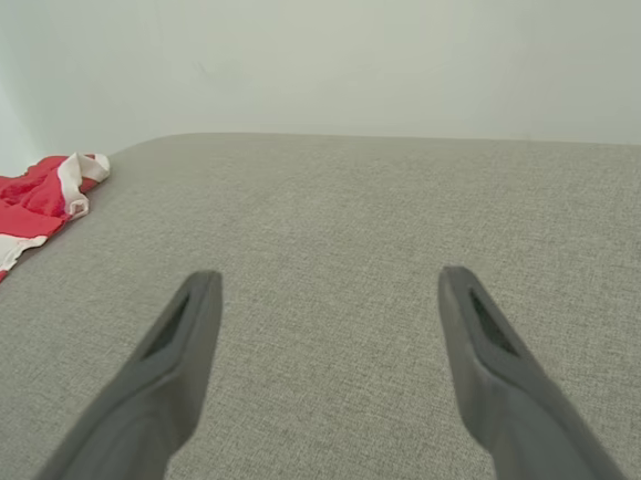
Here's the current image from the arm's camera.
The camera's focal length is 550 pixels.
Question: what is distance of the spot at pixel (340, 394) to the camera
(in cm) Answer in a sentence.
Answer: Relative to the camera, the spot at pixel (340, 394) sits at a depth of 23 centimeters.

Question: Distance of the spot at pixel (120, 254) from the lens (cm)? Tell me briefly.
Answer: The depth of the spot at pixel (120, 254) is 38 centimeters.

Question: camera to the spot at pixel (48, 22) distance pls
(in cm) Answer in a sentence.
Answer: In this image, the depth of the spot at pixel (48, 22) is roughly 95 centimeters.

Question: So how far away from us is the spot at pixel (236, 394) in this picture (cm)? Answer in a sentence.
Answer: The z-distance from the camera to the spot at pixel (236, 394) is 24 centimeters.

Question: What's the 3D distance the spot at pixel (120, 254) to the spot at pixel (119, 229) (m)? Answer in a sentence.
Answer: The distance of the spot at pixel (120, 254) from the spot at pixel (119, 229) is about 0.04 meters.

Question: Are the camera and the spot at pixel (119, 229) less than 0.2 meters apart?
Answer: No

